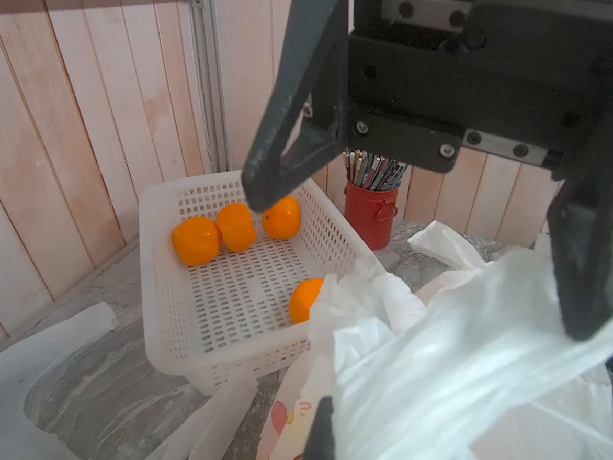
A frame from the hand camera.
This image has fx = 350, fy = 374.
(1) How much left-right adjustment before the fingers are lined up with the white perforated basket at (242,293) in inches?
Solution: left: 5.8 in
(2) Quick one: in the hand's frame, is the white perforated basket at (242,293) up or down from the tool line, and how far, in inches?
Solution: down: 9.5 in
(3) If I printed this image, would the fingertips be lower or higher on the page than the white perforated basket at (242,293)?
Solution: lower
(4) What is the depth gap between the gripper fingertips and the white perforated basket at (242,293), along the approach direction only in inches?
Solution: 13.5 in
